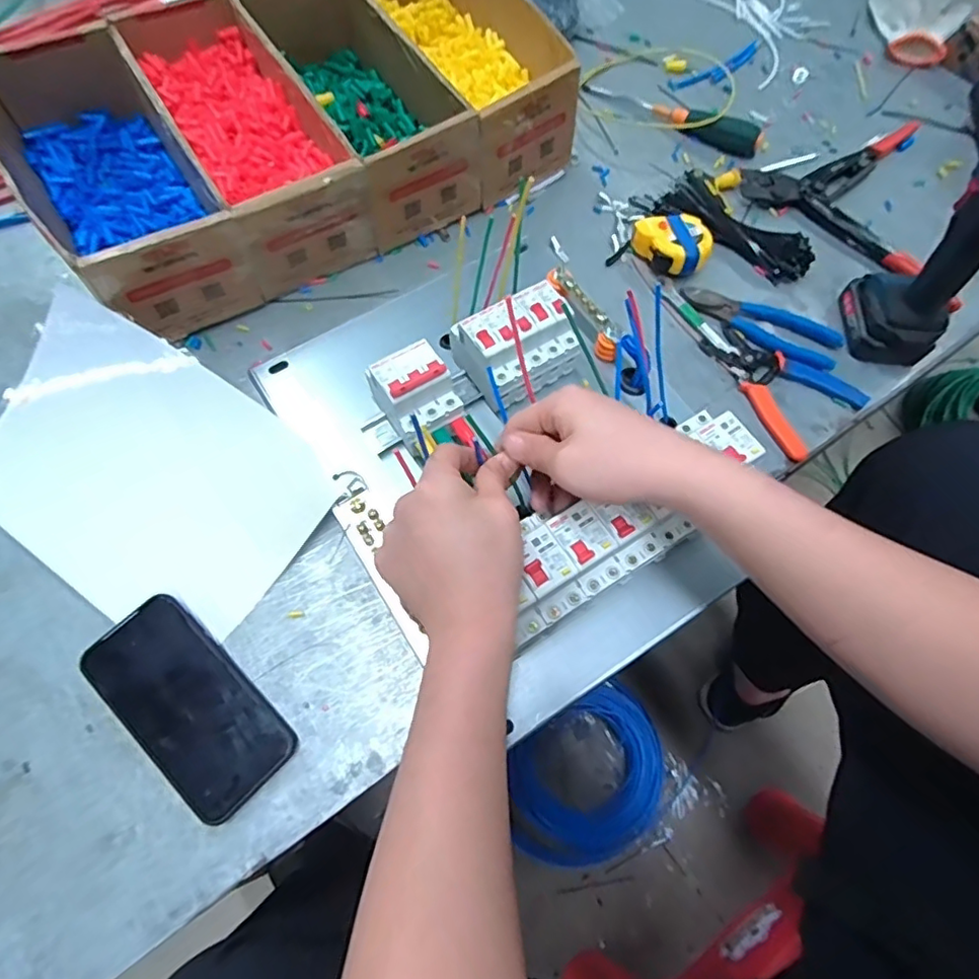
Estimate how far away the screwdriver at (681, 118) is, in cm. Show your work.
Edges: (584, 91), (762, 136)
Physical size across the view: about 22.7 cm
Apparent size = sqrt((762 - 584)^2 + (136 - 91)^2) = 184 px
Focal length: about 600 px
Depth = focal length * physical size / apparent size = 600 * 22.7 / 184 = 74.0 cm
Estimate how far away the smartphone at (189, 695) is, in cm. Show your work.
Edges: (122, 620), (258, 790)
Physical size across the view: about 15.9 cm
Apparent size = sqrt((258 - 122)^2 + (790 - 620)^2) = 218 px
Depth = focal length * physical size / apparent size = 600 * 15.9 / 218 = 43.8 cm
